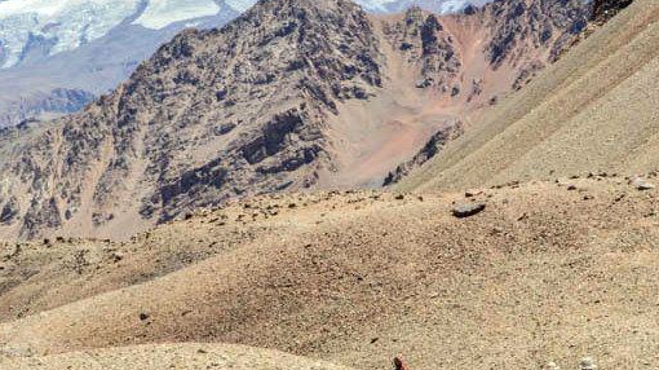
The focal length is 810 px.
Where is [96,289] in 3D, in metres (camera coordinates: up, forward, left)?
(-4.79, 37.27, 10.70)

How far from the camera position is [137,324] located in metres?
29.3

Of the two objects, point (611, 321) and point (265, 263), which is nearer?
point (611, 321)

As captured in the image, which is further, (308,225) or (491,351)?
(308,225)

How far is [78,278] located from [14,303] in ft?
13.8

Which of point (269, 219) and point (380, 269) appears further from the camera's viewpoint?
point (269, 219)

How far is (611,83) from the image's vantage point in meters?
73.2

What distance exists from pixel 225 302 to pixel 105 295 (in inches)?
288

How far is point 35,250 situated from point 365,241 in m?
29.2

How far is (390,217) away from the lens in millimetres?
30109

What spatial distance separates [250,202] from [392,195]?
8507mm

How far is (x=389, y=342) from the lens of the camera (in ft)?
77.6

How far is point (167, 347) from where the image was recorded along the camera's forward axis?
22262 mm

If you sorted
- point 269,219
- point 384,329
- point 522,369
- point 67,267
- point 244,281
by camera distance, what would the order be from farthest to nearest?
point 67,267, point 269,219, point 244,281, point 384,329, point 522,369

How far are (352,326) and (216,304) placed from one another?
5.90m

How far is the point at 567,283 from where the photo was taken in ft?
76.8

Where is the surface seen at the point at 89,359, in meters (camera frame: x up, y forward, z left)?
(-4.50, 20.90, 6.19)

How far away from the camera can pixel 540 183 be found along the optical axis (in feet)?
100

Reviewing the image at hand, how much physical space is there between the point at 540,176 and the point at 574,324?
121 feet

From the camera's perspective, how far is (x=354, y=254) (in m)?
28.6

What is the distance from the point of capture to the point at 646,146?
5350 cm

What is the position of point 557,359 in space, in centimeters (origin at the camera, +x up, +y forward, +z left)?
(-423, 1944, -555)

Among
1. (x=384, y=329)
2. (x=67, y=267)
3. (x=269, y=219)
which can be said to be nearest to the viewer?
(x=384, y=329)
